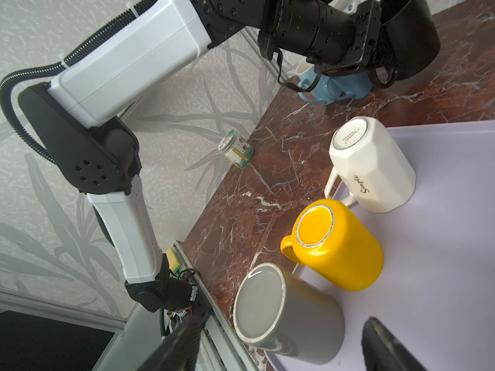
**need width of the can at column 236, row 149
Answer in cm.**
Close to 10.2 centimetres.

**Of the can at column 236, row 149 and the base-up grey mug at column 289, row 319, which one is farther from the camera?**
The can is deeper.

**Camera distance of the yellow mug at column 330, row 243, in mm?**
The yellow mug at column 330, row 243 sits about 230 millimetres away.

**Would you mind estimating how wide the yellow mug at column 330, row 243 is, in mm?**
Around 72 millimetres, I'd say.

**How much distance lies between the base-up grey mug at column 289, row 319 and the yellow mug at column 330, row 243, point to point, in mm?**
About 79 millimetres apart.

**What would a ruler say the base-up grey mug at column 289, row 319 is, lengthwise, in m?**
Looks like 0.134 metres.

